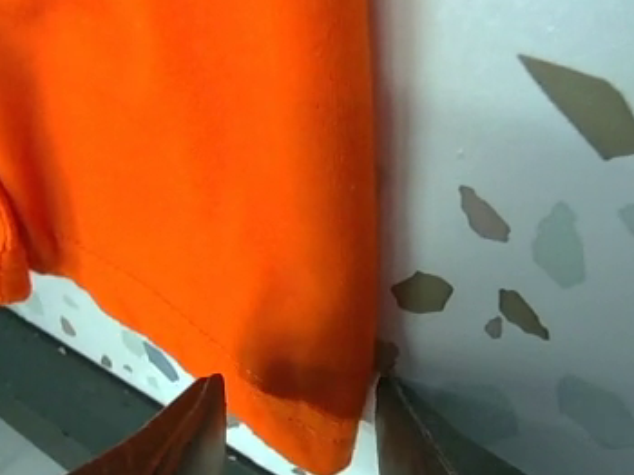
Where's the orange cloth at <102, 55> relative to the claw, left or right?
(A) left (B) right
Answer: A
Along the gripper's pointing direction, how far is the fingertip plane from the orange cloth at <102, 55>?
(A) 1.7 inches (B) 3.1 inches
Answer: A
